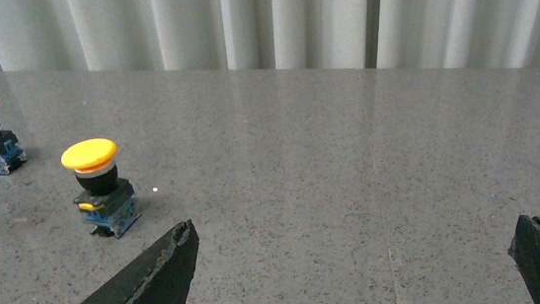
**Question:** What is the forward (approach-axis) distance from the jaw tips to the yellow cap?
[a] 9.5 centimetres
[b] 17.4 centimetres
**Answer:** b

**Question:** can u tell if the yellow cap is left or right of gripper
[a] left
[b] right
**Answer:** a

